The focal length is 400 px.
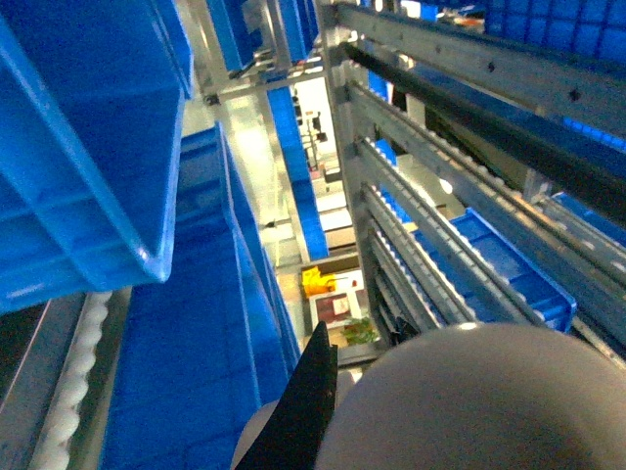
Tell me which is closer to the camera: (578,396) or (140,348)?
(578,396)

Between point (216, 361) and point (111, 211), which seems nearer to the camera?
point (111, 211)

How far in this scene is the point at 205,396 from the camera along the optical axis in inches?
16.80

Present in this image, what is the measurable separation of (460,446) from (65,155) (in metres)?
0.159

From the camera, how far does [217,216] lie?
69.6 cm

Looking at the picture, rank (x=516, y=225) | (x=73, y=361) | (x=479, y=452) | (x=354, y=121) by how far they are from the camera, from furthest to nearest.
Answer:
(x=354, y=121) > (x=516, y=225) > (x=73, y=361) > (x=479, y=452)

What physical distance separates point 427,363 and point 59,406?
0.372m

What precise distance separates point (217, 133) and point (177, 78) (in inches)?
14.14

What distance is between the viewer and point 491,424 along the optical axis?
6.3cm

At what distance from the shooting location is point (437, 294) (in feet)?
2.345

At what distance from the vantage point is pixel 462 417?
0.064 m

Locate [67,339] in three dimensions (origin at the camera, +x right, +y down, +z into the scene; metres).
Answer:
(-0.257, 0.096, 0.398)

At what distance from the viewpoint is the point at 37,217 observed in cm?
15.6

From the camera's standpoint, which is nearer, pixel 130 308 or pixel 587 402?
pixel 587 402

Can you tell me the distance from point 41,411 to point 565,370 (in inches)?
16.66

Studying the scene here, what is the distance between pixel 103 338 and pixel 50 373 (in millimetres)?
138

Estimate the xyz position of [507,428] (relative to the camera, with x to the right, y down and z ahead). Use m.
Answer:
(0.030, 0.029, 0.062)

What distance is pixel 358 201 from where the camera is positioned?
108.4 centimetres

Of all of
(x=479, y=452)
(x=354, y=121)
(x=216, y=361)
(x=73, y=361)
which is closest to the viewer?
(x=479, y=452)

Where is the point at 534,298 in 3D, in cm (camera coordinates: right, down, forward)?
(49.8, 12.5, 91.4)

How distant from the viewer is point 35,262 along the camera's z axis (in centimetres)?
16.9

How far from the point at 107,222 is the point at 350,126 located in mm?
940

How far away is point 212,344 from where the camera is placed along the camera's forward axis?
0.482 meters
